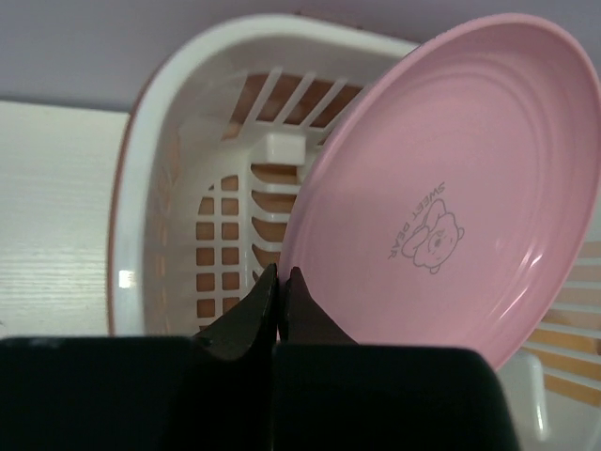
### 3 inches — is the pink plate at <451, 187> closer than that to the camera?
no

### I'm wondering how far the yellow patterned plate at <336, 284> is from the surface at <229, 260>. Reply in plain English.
There isn't a yellow patterned plate in this view.

### Where in the image do you see a slotted bin, and how far from the camera (in inches)?
<150, 169>, 6.6 inches

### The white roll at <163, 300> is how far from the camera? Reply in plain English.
I can't find the white roll in this picture.

